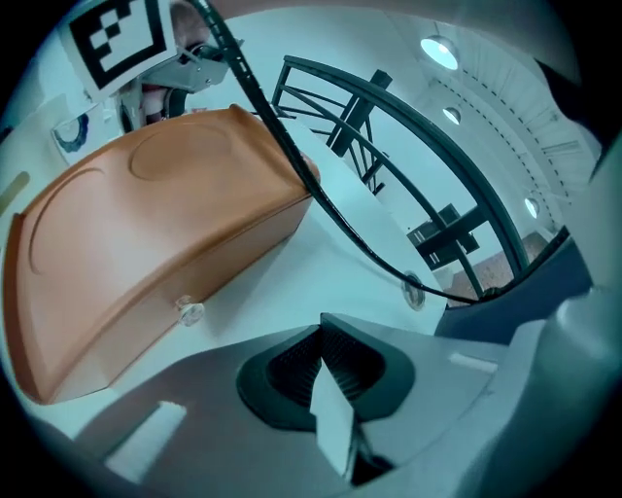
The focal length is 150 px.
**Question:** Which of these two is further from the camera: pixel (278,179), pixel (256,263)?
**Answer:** Pixel (256,263).

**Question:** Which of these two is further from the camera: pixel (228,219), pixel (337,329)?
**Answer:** Pixel (337,329).

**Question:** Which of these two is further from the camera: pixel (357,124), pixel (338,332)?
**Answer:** Pixel (357,124).

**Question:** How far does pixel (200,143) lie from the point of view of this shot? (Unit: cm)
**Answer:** 6.7 centimetres.

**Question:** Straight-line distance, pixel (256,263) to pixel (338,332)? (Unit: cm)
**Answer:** 8.6 centimetres.

